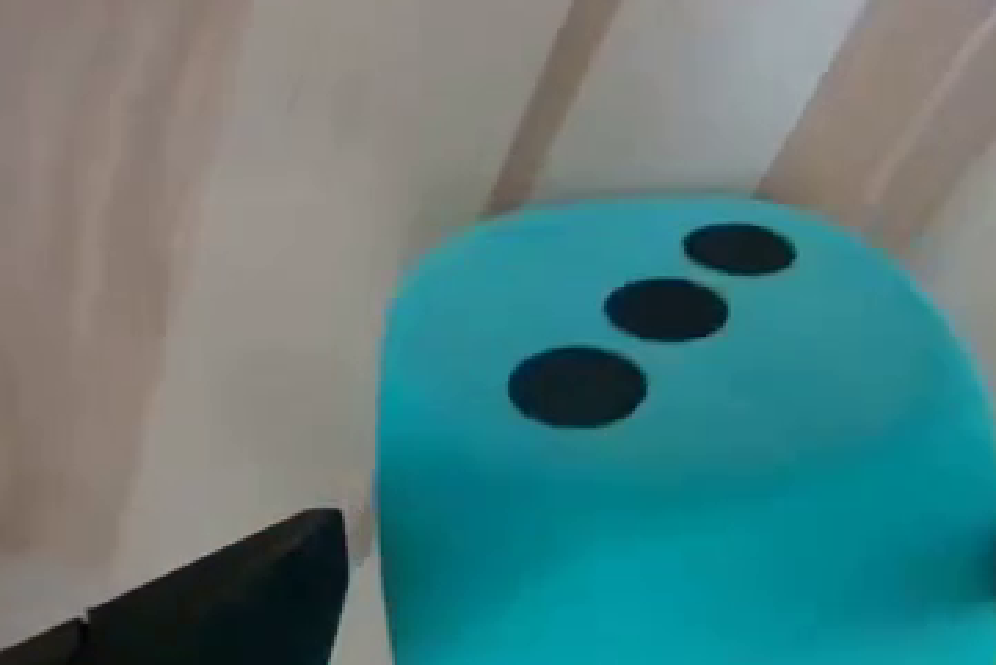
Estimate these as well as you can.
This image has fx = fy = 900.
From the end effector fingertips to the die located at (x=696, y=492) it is 0.015m.
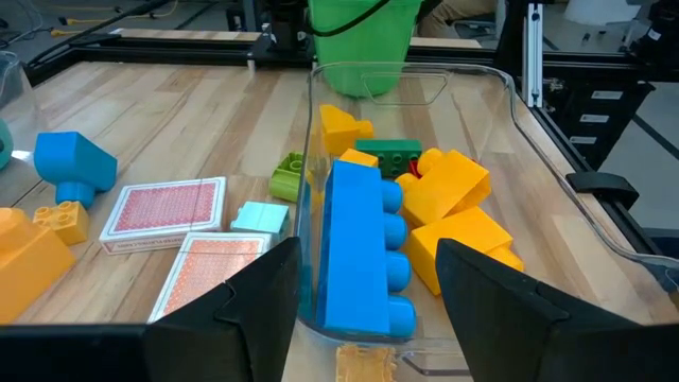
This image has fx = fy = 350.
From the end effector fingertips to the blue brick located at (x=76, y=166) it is 0.295m.
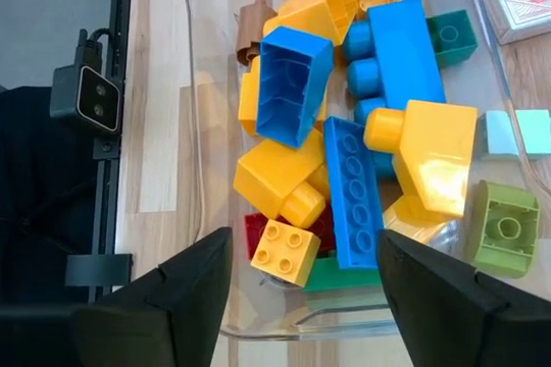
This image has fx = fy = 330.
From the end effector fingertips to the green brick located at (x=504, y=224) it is 0.173m.
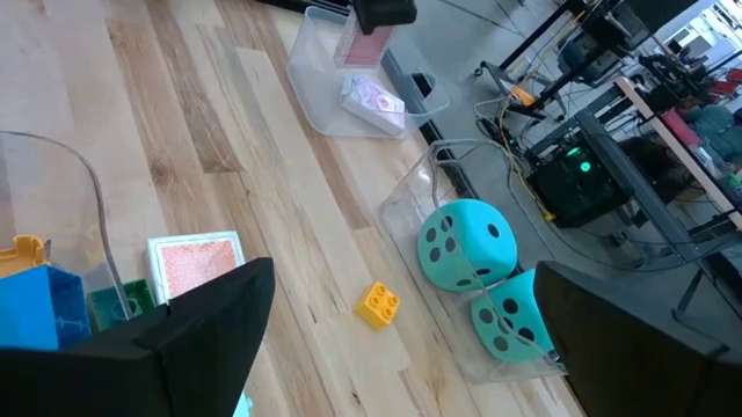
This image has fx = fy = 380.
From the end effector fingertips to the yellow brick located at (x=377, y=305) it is 0.252m.
